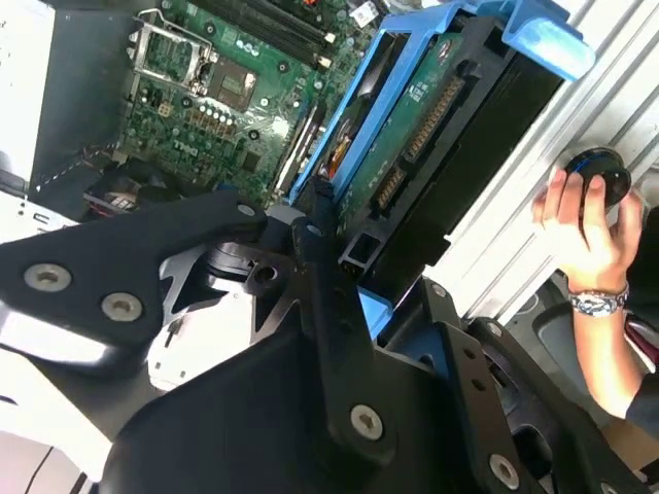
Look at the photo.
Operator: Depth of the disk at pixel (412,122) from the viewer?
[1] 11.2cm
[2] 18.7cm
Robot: [1] 11.2cm
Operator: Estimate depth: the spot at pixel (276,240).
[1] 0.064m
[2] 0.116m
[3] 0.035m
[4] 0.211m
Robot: [2] 0.116m
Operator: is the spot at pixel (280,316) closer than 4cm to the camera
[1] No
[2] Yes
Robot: [1] No
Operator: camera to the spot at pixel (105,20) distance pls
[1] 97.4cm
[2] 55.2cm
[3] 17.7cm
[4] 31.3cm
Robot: [4] 31.3cm
